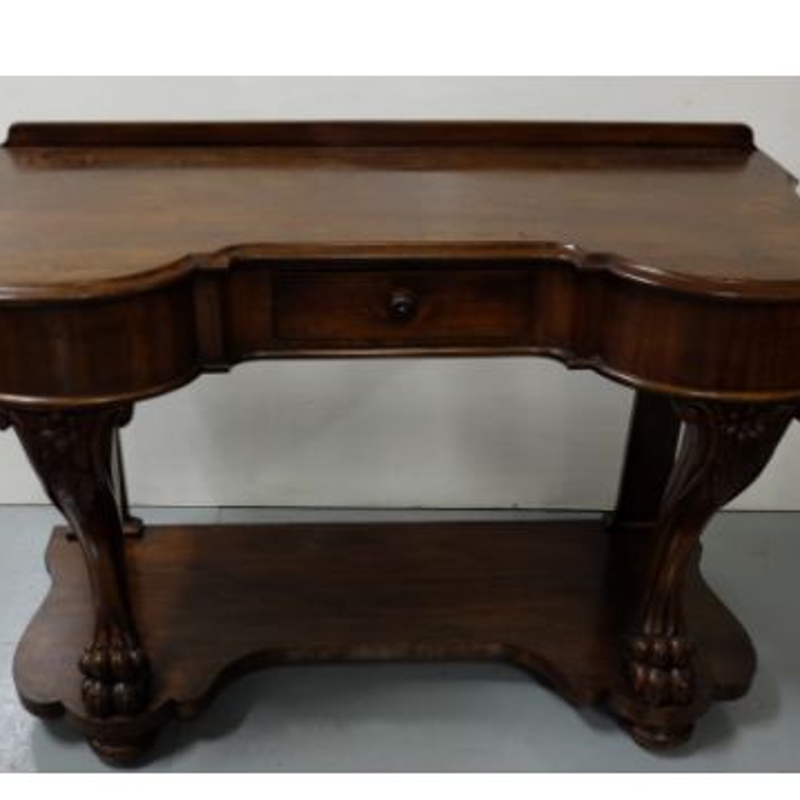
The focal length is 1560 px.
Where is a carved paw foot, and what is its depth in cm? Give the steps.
Pixel: (114, 676)
Edges: (112, 633), (116, 714)
Size in pixels = sqrt((116 - 112)^2 + (714 - 633)^2) = 81 px
Physical size ≈ 10.8 cm
Depth = focal length * physical size / size in pixels = 1560 * 10.8 / 81 = 208.0 cm
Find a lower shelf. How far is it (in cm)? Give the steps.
Pixel: (362, 609)
Edges: (27, 629), (716, 602)
Size in pixels = sqrt((716 - 27)^2 + (629 - 602)^2) = 690 px
Physical size ≈ 103.5 cm
Depth = focal length * physical size / size in pixels = 1560 * 103.5 / 690 = 234.0 cm
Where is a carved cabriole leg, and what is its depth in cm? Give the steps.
Pixel: (676, 547)
Edges: (640, 743), (734, 404)
Size in pixels = sqrt((734 - 640)^2 + (743 - 404)^2) = 352 px
Physical size ≈ 45.8 cm
Depth = focal length * physical size / size in pixels = 1560 * 45.8 / 352 = 203.0 cm
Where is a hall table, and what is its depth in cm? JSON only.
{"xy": [386, 277], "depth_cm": 186.3}
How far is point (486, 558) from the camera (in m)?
2.461
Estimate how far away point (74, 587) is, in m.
2.356
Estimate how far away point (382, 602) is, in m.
2.359
